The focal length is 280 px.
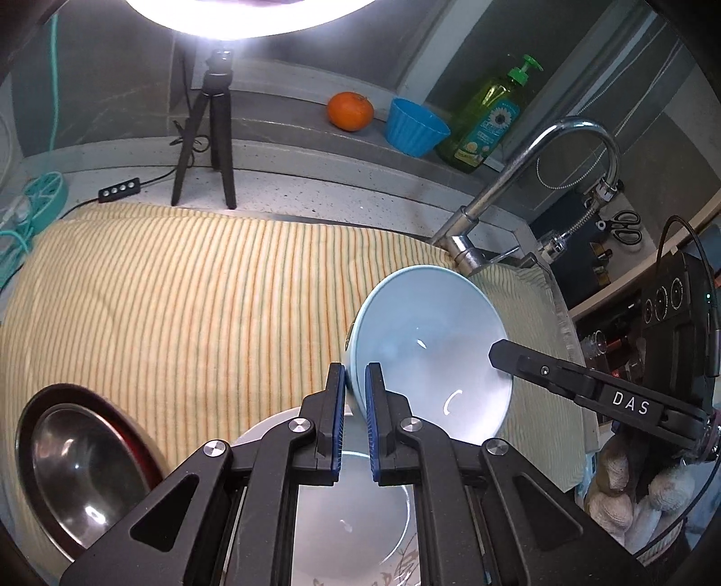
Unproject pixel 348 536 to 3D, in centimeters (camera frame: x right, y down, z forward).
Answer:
(-0.7, 20.3, 17.3)

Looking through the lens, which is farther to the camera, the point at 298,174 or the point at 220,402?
the point at 298,174

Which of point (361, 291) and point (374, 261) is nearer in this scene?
point (361, 291)

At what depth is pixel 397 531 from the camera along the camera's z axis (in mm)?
183

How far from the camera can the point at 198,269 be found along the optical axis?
24.2cm

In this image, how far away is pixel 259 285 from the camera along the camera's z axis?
0.862ft

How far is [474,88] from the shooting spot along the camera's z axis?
0.403 m

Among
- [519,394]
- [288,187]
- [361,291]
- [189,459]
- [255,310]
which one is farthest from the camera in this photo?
[288,187]

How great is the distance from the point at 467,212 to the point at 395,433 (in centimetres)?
35.1

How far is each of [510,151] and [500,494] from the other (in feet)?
2.639

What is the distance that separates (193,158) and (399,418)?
17.00 inches

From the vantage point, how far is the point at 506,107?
0.337 metres

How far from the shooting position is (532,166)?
559 mm

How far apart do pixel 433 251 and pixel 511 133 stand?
494 millimetres

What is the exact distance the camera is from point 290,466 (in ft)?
0.211

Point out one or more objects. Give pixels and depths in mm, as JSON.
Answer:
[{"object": "green soap bottle", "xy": [491, 122], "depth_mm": 368}, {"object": "yellow striped cloth", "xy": [189, 307], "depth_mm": 222}, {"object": "pale blue bowl", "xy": [432, 352], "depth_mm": 170}, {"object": "chrome faucet", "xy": [505, 178], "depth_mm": 290}, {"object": "blue cup", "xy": [417, 127], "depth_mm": 359}]

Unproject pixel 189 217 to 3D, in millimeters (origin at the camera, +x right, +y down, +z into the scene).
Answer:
(-192, -95, 268)

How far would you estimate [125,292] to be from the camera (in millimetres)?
198
